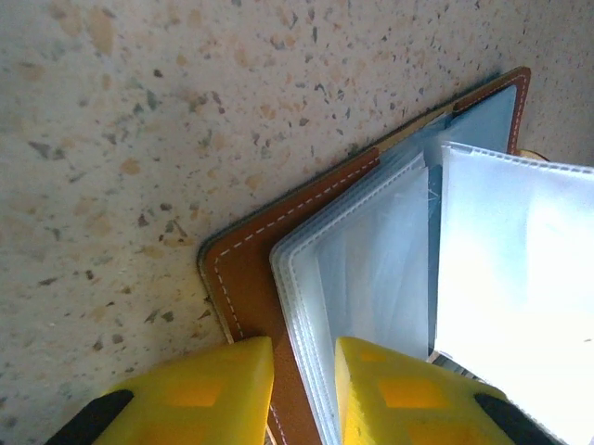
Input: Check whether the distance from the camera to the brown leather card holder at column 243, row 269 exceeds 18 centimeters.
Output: No.
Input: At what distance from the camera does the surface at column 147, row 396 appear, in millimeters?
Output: 62 millimeters.
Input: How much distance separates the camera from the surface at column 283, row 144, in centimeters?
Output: 8.1 centimeters.
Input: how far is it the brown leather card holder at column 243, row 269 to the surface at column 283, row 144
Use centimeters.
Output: 2.9 centimeters.
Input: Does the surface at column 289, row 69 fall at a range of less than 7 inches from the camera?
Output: Yes.
